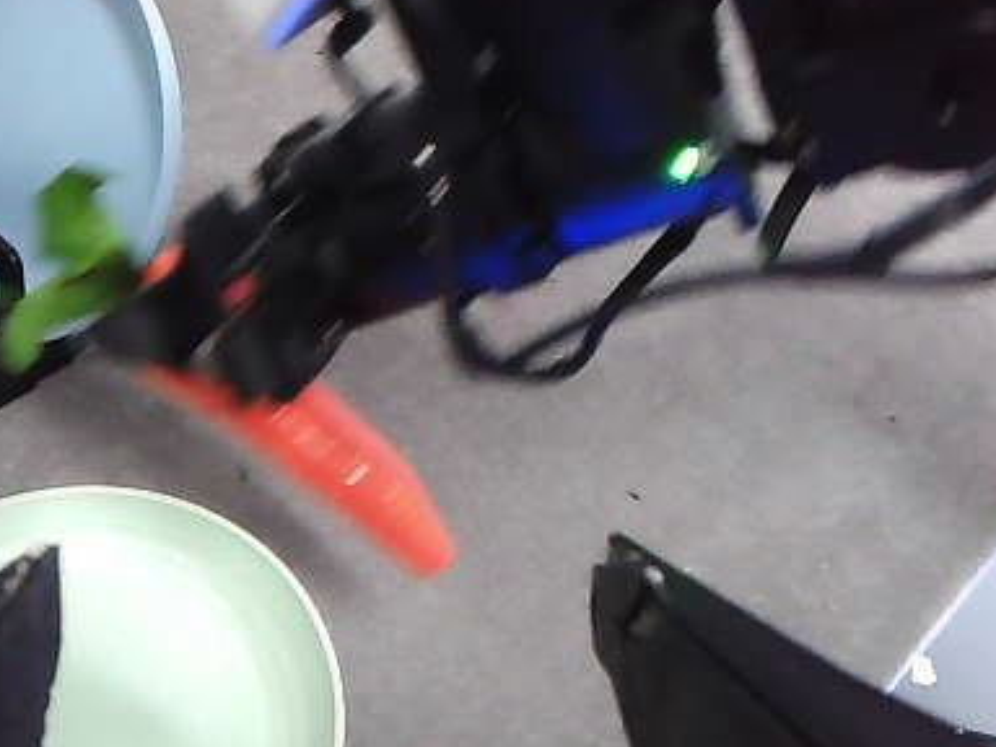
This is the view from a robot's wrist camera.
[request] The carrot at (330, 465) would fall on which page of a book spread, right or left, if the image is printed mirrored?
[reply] right
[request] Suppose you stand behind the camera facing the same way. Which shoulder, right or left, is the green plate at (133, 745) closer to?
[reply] left
